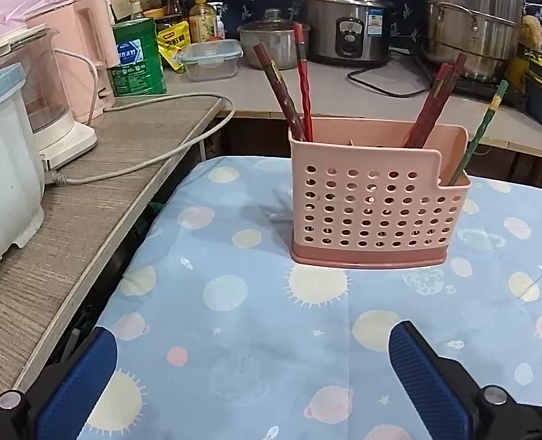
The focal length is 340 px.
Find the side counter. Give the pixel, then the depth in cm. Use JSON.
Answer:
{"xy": [72, 245], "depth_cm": 31.9}

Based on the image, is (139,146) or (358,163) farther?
(139,146)

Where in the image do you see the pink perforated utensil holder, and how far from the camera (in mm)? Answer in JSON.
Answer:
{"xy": [376, 195], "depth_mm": 308}

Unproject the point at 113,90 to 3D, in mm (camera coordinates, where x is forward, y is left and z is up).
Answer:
(656, 343, 290)

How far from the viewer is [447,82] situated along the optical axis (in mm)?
282

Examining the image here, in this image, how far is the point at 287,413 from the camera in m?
0.248

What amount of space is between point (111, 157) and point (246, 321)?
0.314 metres

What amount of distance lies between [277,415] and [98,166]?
39.7 cm

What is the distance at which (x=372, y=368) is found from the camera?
27.4 cm

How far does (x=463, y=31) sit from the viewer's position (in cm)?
60.2

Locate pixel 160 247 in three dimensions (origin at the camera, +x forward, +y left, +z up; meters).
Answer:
(0.398, 0.135, -0.034)

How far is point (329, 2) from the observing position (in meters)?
0.715

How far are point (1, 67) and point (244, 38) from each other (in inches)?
23.52

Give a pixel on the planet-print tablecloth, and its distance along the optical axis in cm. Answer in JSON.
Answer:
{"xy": [260, 366], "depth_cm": 28.3}

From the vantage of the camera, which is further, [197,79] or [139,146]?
[197,79]

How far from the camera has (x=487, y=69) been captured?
64.8 cm

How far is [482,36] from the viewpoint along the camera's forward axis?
585 millimetres

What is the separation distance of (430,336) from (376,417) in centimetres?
9.9

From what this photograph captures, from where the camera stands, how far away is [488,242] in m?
0.381

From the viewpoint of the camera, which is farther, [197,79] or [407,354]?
[197,79]

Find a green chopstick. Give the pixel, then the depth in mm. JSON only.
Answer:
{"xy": [480, 129], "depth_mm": 302}
